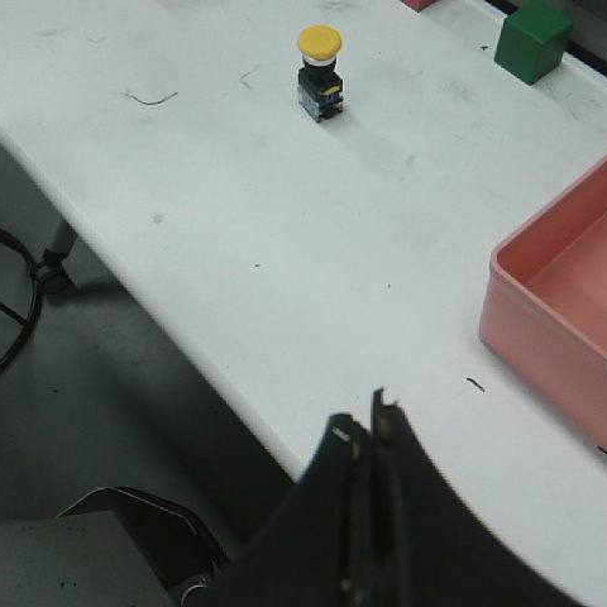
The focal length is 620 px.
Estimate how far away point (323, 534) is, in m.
0.07
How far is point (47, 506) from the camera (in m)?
1.16
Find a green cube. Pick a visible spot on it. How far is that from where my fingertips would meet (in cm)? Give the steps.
Where the fingertips would meet: at (372, 459), depth ≈ 11.7 cm
Green cube: at (535, 32), depth ≈ 57.7 cm
Ahead = object depth - fingertip depth = 57.7 - 11.7 = 46.0 cm
Right of the fingertips ≈ 16.1 cm
Down from the fingertips ≈ -26.8 cm
Straight-line distance = √(ahead² + right² + down²) = √(46.0² + 16.1² + (-26.8)²) = 55.6 cm
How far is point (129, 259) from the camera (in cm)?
49.4
